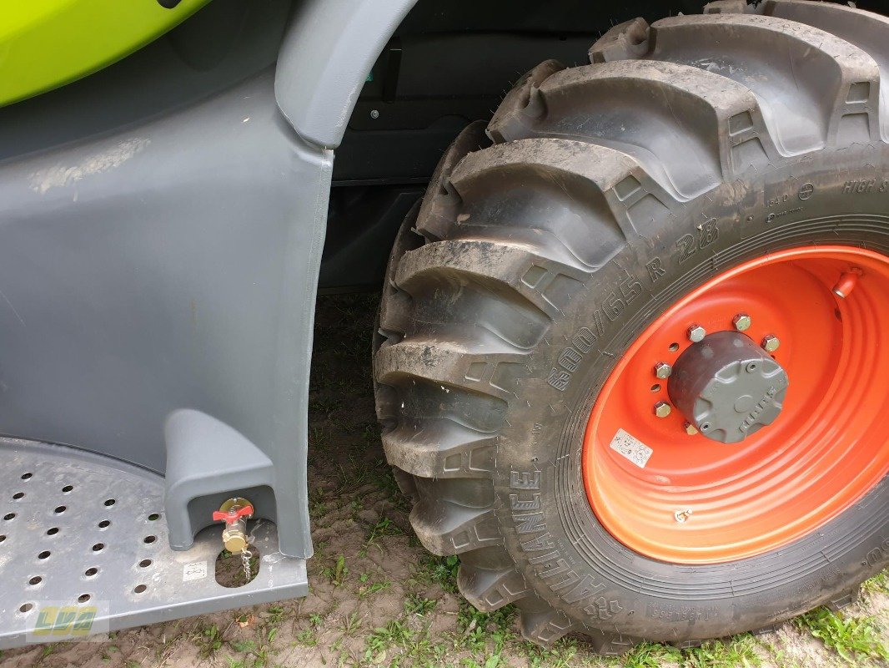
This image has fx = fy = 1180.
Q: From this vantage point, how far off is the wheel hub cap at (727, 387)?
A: 2.66 m
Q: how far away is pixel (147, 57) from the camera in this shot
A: 2.27 m
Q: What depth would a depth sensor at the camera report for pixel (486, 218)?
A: 2.42 m
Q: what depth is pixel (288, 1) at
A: 2.23 m
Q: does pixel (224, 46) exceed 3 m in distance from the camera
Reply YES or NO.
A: NO
